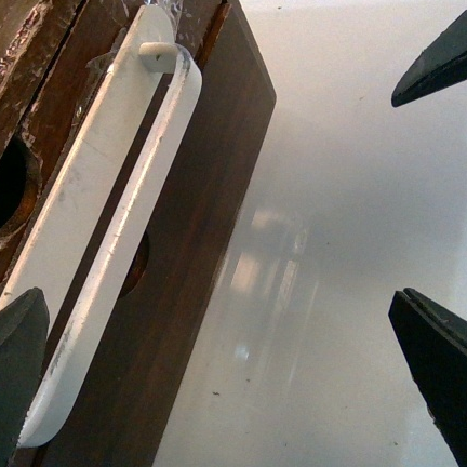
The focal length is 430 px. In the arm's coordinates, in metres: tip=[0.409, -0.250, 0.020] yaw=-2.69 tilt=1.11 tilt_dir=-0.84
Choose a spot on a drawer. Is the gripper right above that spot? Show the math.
Drawer: pixel (64, 110)
Where the gripper would land: (342, 397)
Gap right in the picture ≈ -0.059 m
Gap up in the picture ≈ 0.084 m
Picture right, in the arm's axes = (cos(yaw), sin(yaw)) = (cos(-2.69), sin(-2.69)) = (-0.900, -0.436)
Picture up, in the arm's axes = (-sin(yaw), cos(yaw)) = (0.436, -0.900)
Move = gap right × picture right + gap up × picture up = -0.059 × (-0.900, -0.436) + 0.084 × (0.436, -0.900) = (0.090, -0.050) m
Goal = tip + move = (0.409, -0.250) + (0.090, -0.050) = (0.499, -0.300) m
Distance to move = √(0.090² + (-0.050)²) = 0.103 m
Lined up (within 0.02 m)? 0.103 ≥ 0.02, so no
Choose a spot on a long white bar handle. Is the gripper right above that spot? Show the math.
Long white bar handle: pixel (115, 218)
Where the gripper would land: (342, 397)
Gap right in the picture ≈ -0.044 m
Gap up in the picture ≈ 0.044 m
Picture right, in the arm's axes = (cos(yaw), sin(yaw)) = (cos(-2.69), sin(-2.69)) = (-0.900, -0.436)
Picture up, in the arm's axes = (-sin(yaw), cos(yaw)) = (0.436, -0.900)
Move = gap right × picture right + gap up × picture up = -0.044 × (-0.900, -0.436) + 0.044 × (0.436, -0.900) = (0.059, -0.020) m
Goal = tip + move = (0.409, -0.250) + (0.059, -0.020) = (0.468, -0.270) m
Distance to move = √(0.059² + (-0.020)²) = 0.062 m
Lined up (within 0.02 m)? 0.062 ≥ 0.02, so no
